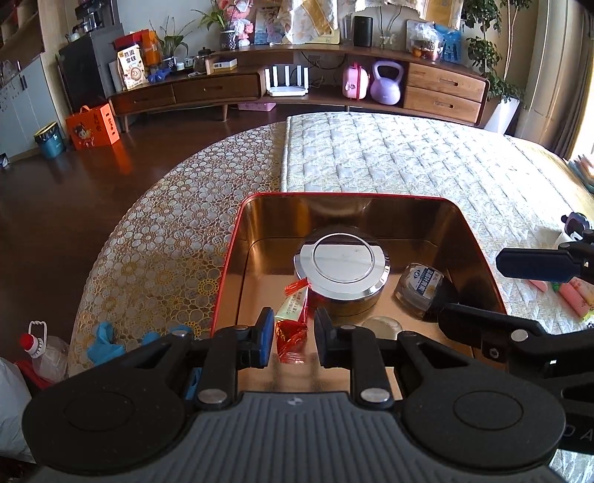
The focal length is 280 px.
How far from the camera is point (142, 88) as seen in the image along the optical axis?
142.4 cm

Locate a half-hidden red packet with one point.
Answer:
[293, 327]

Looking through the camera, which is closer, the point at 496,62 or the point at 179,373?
the point at 179,373

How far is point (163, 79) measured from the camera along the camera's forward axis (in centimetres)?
144.2

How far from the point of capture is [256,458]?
0.135ft

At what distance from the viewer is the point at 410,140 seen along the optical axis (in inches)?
16.13

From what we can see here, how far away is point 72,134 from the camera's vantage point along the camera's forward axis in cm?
154.3

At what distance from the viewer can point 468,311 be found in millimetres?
110

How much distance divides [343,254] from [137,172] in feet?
4.835

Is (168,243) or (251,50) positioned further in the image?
(251,50)

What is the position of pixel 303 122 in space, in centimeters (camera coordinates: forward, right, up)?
(43.2, 1.6, 20.8)

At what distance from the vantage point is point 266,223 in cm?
23.7

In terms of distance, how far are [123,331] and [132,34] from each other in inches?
84.92

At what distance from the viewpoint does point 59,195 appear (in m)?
1.270

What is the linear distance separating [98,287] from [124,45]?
82.55 inches

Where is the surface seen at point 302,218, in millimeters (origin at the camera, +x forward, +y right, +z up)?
(235, 7, 25)

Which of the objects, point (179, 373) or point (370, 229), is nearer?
point (179, 373)

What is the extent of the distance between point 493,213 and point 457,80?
4.635 ft
